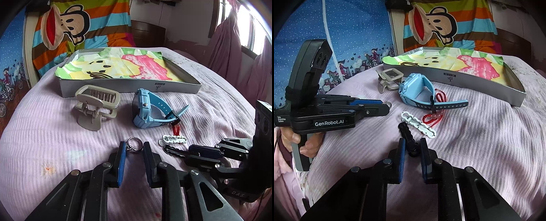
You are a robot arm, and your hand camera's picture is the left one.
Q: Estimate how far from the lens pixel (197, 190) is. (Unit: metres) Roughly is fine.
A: 0.05 metres.
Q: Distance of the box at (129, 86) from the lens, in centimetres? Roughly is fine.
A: 18 centimetres.
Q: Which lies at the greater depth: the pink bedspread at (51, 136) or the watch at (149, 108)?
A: The watch.
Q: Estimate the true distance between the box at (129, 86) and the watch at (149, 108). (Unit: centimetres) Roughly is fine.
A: 7 centimetres.
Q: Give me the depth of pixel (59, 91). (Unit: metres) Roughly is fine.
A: 0.15 metres.
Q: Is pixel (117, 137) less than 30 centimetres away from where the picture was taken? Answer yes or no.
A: Yes.
